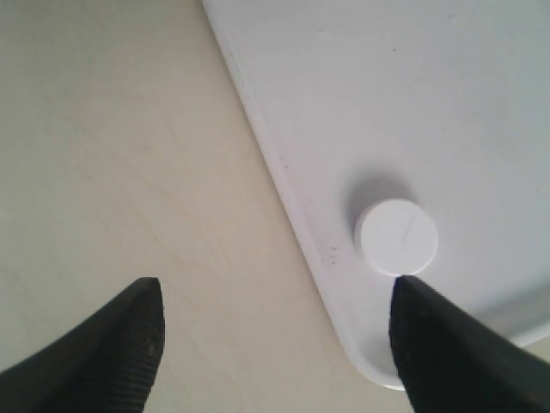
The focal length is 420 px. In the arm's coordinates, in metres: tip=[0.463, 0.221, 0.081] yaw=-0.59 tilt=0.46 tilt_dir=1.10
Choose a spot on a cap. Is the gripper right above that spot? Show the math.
Cap: at (396, 238)
Spot straight below the gripper: (283, 273)
Offset right in the picture: about 0.056 m
Offset up in the picture: about 0.019 m
Picture right, in the arm's axes = (cos(yaw), sin(yaw)) = (cos(-0.59), sin(-0.59)) = (0.831, -0.556)
Picture up, in the arm's axes = (-sin(yaw), cos(yaw)) = (0.556, 0.831)
Move = offset right * picture right + offset up * picture up = 0.056 * (0.831, -0.556) + 0.019 * (0.556, 0.831) = (0.057, -0.015) m
New position = tip + move = (0.463, 0.221) + (0.057, -0.015) = (0.520, 0.206) m
Distance to move = sqrt(0.057^2 + (-0.015)^2) = 0.059 m
Lined up (within 0.02 m)? 0.059 >= 0.02, so no
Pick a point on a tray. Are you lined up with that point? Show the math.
Tray: at (446, 94)
Spot straight below the gripper: (283, 273)
Offset right in the picture: about 0.086 m
Offset up in the picture: about 0.098 m
Picture right, in the arm's axes = (cos(yaw), sin(yaw)) = (cos(-0.59), sin(-0.59)) = (0.831, -0.556)
Picture up, in the arm's axes = (-sin(yaw), cos(yaw)) = (0.556, 0.831)
Move = offset right * picture right + offset up * picture up = 0.086 * (0.831, -0.556) + 0.098 * (0.556, 0.831) = (0.126, 0.034) m
New position = tip + move = (0.463, 0.221) + (0.126, 0.034) = (0.589, 0.255) m
Distance to move = sqrt(0.126^2 + 0.034^2) = 0.131 m
Lined up (within 0.02 m)? 0.131 >= 0.02, so no
